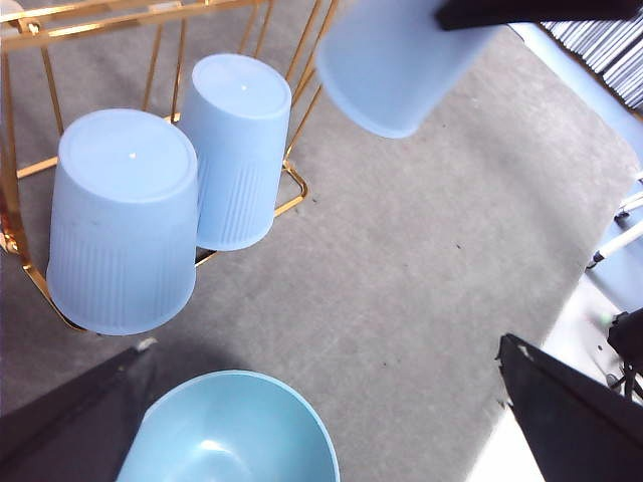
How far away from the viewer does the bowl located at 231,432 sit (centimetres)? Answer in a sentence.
The estimated depth of the bowl located at 231,432 from the camera is 28.8cm.
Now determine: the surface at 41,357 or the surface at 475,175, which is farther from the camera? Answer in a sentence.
Between the surface at 41,357 and the surface at 475,175, the more distant from the lens is the surface at 475,175.
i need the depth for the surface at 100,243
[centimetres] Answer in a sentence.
The z-distance from the camera to the surface at 100,243 is 20.7cm.
